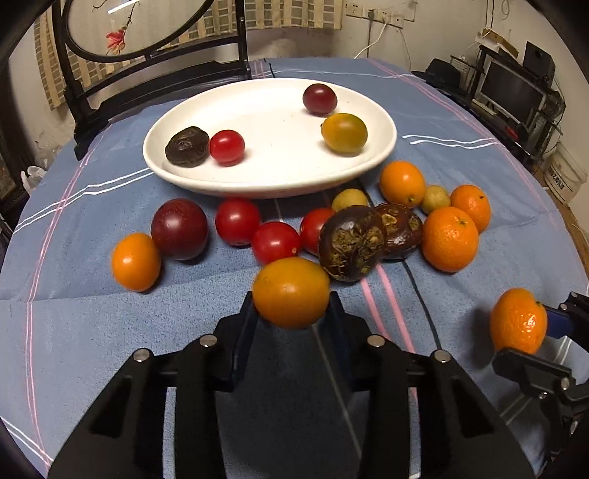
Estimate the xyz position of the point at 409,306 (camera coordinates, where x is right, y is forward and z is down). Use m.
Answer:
(0.074, 0.124, 0.040)

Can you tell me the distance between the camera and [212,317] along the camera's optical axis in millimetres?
122

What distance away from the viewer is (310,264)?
107 mm

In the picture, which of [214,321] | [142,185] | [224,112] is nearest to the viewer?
[214,321]

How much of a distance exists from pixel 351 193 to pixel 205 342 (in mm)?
122

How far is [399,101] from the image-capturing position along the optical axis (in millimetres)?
314

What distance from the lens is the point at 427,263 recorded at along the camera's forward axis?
0.460ft

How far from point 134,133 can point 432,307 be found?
0.418 meters

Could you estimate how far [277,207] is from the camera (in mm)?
167

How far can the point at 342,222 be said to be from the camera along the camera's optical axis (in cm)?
10.8

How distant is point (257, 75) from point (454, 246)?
1.582 ft

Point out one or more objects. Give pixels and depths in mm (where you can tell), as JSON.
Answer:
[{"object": "white plate", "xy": [272, 177]}, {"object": "orange tomato", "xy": [135, 262], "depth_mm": 113}, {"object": "yellow-orange tomato", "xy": [291, 292], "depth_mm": 96}, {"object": "red tomato", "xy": [227, 146], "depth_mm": 168}, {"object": "kumquat", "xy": [402, 183], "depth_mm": 148}, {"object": "yellow tomato", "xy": [344, 133], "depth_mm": 172}]

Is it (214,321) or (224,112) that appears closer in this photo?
(214,321)

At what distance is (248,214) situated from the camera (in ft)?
0.451

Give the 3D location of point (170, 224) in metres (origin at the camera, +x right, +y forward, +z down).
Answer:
(-0.073, 0.122, -0.011)

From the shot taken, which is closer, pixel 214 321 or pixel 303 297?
pixel 303 297

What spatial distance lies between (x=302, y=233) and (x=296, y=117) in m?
0.179

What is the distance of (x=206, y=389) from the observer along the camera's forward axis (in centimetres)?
5.4
